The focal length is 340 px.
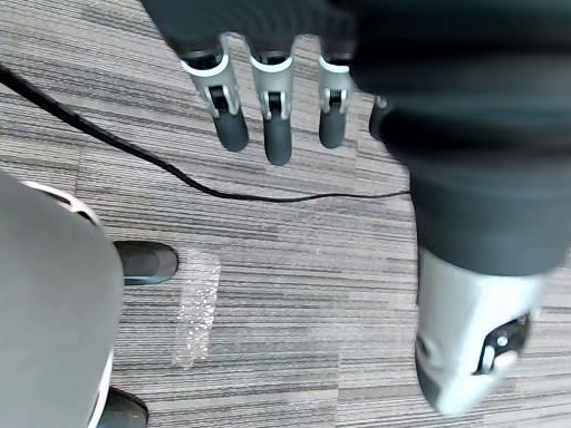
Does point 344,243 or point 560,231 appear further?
point 344,243

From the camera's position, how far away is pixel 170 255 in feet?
1.893

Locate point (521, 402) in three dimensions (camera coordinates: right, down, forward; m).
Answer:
(0.560, 0.449, 0.761)

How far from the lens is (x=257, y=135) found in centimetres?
62.8

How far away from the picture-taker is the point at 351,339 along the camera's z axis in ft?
2.153

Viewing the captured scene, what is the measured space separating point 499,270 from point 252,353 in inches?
23.48

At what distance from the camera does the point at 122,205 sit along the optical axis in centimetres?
55.9

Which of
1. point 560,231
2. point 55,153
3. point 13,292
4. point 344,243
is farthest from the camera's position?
point 344,243

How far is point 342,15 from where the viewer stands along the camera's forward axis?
66 mm

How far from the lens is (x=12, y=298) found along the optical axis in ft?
0.578

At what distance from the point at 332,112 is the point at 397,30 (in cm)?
10.5

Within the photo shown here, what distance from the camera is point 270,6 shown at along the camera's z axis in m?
0.075

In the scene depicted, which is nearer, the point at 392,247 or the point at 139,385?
the point at 139,385

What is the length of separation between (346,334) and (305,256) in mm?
176

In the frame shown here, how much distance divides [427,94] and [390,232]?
0.667 metres

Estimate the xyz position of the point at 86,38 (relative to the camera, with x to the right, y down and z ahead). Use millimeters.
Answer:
(-311, -276, 556)

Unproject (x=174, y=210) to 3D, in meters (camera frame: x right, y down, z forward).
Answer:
(-0.185, -0.007, 0.581)

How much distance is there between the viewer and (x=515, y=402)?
0.757 metres

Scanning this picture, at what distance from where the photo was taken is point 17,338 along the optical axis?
0.578ft

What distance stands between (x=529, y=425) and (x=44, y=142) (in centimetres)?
114.7

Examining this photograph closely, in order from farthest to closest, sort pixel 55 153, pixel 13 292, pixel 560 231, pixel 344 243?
pixel 344 243 → pixel 55 153 → pixel 13 292 → pixel 560 231

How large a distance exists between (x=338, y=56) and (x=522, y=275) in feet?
0.293
